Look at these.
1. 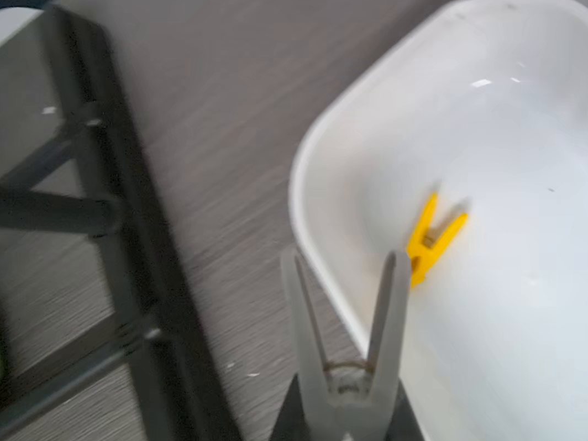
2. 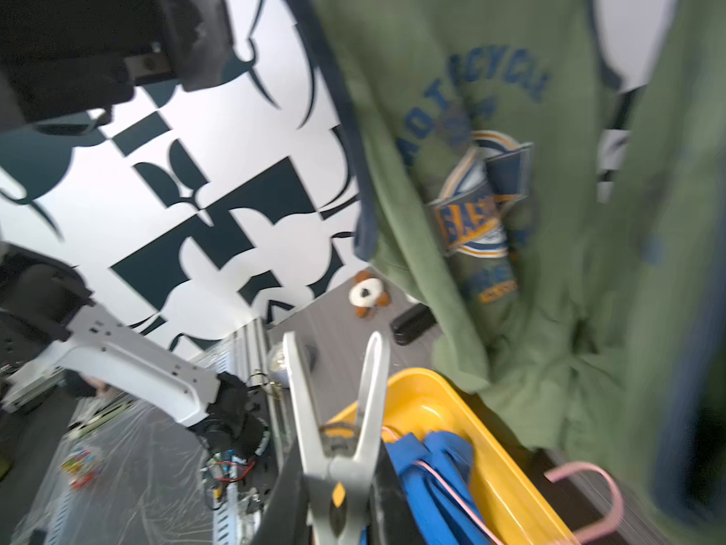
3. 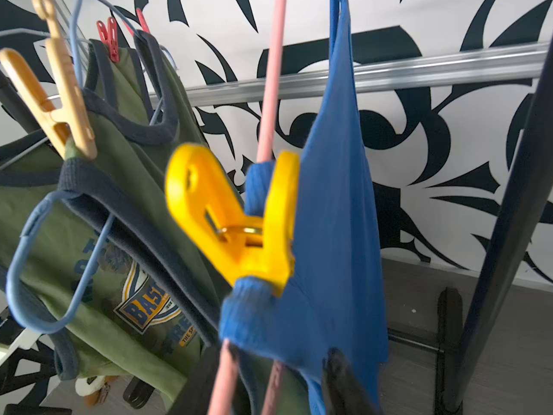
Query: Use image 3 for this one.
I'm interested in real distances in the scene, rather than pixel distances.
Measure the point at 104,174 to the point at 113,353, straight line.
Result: Approximately 329 mm.
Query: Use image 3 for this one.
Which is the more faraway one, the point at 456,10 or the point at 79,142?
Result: It's the point at 456,10.
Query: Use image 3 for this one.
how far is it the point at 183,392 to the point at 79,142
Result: It's about 142 mm.
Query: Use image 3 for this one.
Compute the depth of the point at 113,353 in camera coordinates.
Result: I'd estimate 402 mm.
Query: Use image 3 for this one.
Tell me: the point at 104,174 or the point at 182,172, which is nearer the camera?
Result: Pretty sure it's the point at 182,172.
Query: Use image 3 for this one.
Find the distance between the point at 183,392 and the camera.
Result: The depth is 74 mm.
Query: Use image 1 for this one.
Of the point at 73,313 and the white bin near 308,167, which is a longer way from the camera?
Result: The point at 73,313 is the farther one.
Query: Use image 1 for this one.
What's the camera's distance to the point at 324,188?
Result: The depth is 205 mm.
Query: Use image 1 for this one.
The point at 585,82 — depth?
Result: Depth: 153 mm.
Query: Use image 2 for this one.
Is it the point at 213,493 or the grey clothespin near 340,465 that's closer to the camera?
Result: The closer one is the grey clothespin near 340,465.
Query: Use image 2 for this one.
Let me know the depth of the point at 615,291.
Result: The camera is 367 mm from the point at 615,291.
